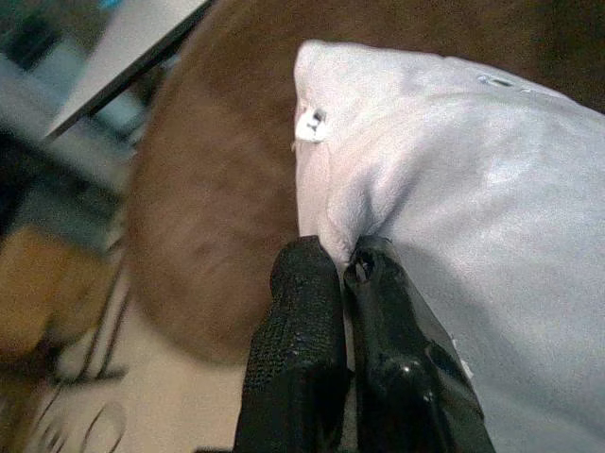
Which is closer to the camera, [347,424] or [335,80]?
[347,424]

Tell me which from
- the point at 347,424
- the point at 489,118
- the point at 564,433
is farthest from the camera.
the point at 489,118

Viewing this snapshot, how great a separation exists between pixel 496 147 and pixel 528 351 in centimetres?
5.4

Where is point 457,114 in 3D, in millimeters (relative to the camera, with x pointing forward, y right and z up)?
(109, 43, 32)

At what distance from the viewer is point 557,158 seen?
0.107 m

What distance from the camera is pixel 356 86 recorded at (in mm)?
159

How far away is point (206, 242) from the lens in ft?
1.740

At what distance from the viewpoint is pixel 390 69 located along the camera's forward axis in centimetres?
16.1

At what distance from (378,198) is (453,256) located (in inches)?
0.93

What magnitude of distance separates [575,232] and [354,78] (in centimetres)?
10.6

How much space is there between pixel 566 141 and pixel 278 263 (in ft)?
0.306

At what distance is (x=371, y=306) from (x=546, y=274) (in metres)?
0.051

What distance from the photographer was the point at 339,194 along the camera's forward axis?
0.304 ft

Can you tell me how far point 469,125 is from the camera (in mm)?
109

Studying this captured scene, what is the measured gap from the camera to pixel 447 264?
9.6cm

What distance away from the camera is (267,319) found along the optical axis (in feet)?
0.219

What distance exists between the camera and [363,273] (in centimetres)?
7.6

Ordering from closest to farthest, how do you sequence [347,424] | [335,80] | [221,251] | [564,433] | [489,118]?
[347,424]
[564,433]
[489,118]
[335,80]
[221,251]

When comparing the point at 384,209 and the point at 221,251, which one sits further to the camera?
the point at 221,251

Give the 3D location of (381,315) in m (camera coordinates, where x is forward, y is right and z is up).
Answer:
(0.064, 0.013, -0.015)

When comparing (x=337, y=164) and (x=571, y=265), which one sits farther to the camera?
(x=337, y=164)

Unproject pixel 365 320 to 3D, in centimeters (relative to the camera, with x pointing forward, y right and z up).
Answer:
(6.6, 1.0, -1.6)

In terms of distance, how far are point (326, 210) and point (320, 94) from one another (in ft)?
0.319
